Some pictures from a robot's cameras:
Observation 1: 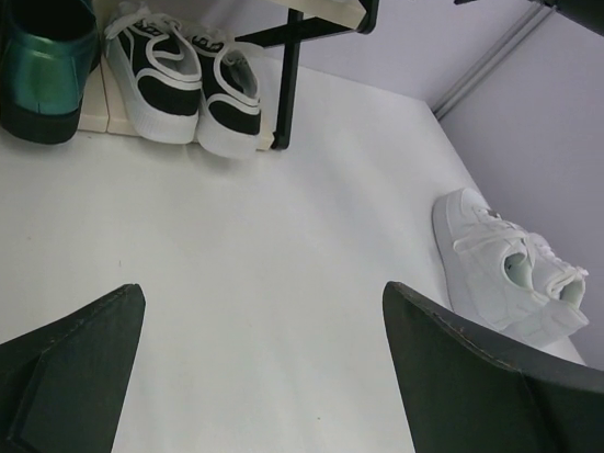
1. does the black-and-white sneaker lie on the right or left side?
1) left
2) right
1
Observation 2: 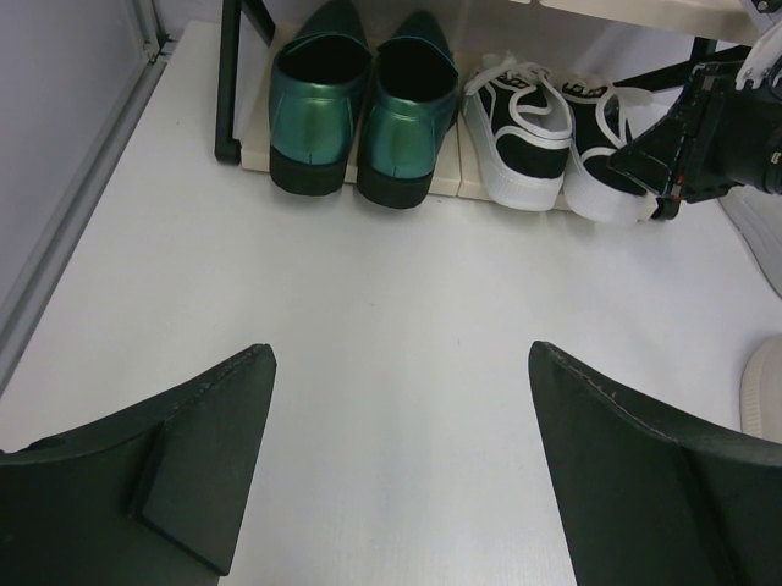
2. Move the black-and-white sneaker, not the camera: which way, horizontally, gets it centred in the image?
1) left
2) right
1
